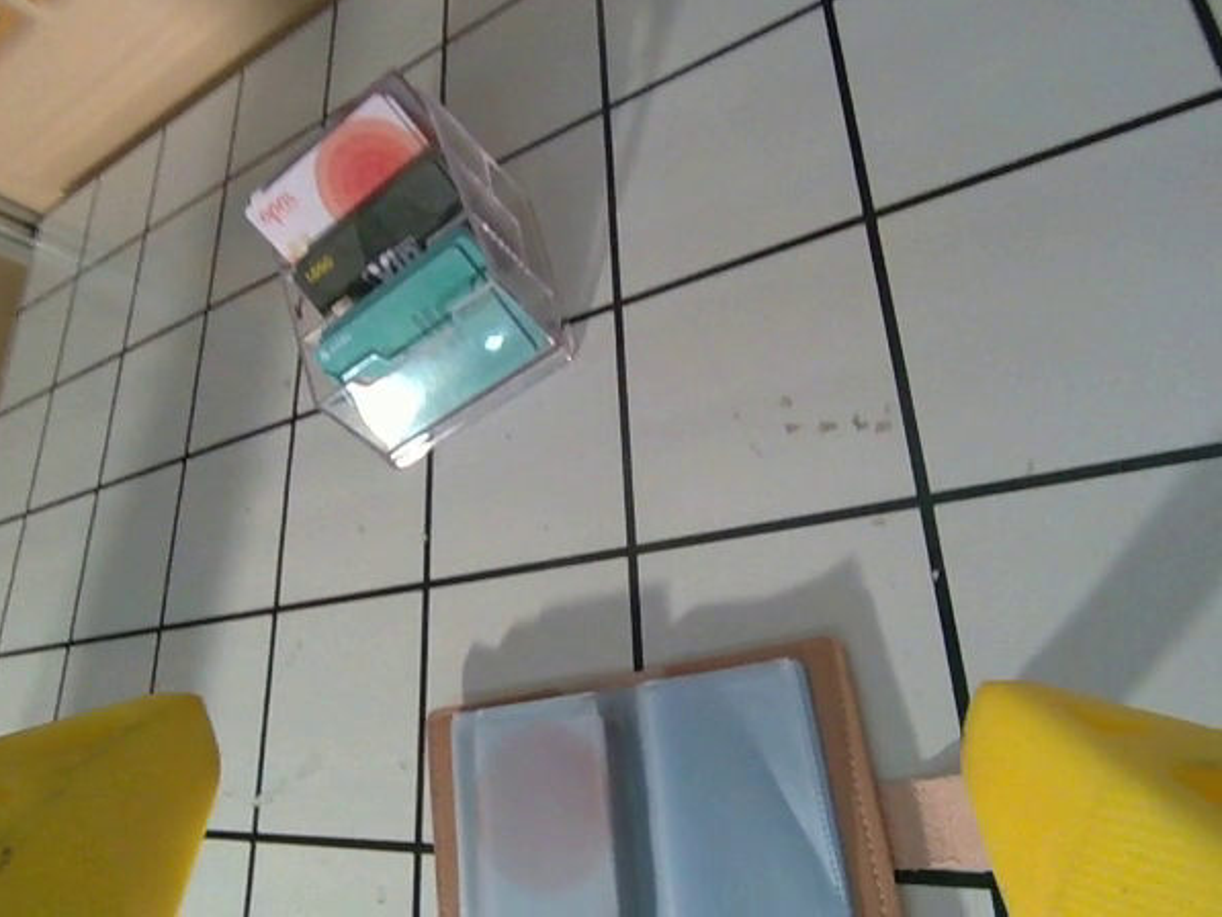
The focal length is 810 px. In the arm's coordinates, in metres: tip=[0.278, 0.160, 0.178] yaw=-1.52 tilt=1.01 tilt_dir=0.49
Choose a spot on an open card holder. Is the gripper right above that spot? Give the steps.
Open card holder: pixel (651, 795)
Going straight down, the gripper lands at: (928, 758)
Gap right in the image: about -0.083 m
Gap up in the image: about -0.008 m
Image right, in the arm's axes = (cos(yaw), sin(yaw)) = (cos(-1.52), sin(-1.52)) = (0.051, -0.999)
Image up, in the arm's axes = (-sin(yaw), cos(yaw)) = (0.999, 0.051)
Move = gap right * image right + gap up * image up = -0.083 * (0.051, -0.999) + (-0.008) * (0.999, 0.051) = (-0.012, 0.083) m
Goal = tip + move = (0.278, 0.160) + (-0.012, 0.083) = (0.266, 0.243) m
Distance to move = sqrt((-0.012)^2 + 0.083^2) = 0.084 m
Lined up (within 0.02 m)? 0.084 >= 0.02, so no
